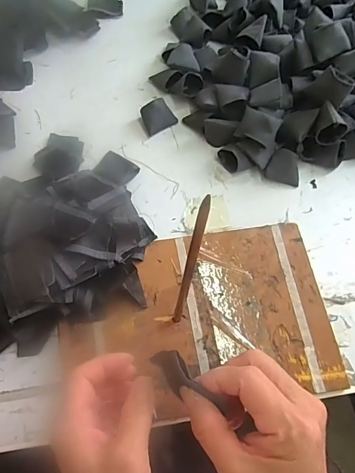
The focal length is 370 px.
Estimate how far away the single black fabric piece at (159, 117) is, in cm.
47.6
